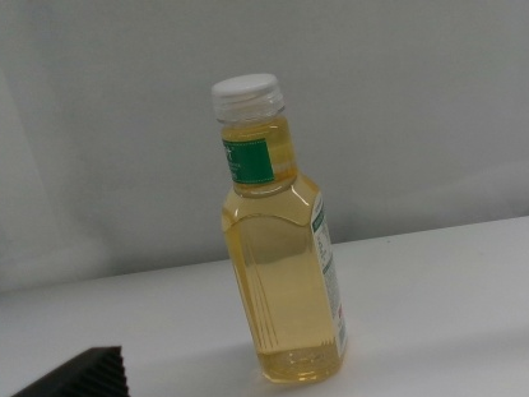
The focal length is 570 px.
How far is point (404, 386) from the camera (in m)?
0.380
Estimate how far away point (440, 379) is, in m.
0.381
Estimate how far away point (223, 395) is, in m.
0.398
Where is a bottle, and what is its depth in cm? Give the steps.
Pixel: (273, 221)
Opposite edges: (225, 239), (324, 219)
Size in pixels = sqrt((324 - 225)^2 + (239 - 219)^2) = 101 px
Physical size ≈ 6.1 cm
Depth = focal length * physical size / size in pixels = 570 * 6.1 / 101 = 34.4 cm
